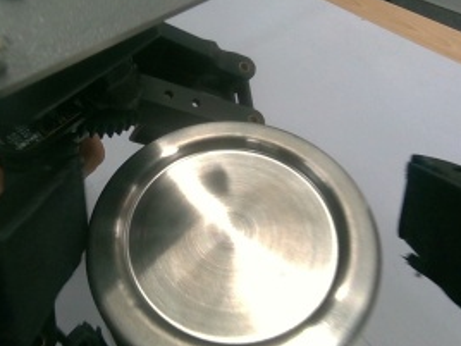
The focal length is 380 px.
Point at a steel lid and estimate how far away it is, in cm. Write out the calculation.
Position in the image: (233, 262)
Edge pixels: (90, 239), (375, 239)
Apparent size = 375 - 90 = 285 px
Actual size ≈ 7.4 cm
Depth = focal length × actual size / apparent size = 380 × 7.4 / 285 = 9.9 cm
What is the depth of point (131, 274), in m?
0.09
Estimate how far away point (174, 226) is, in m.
0.10
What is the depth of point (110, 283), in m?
0.09
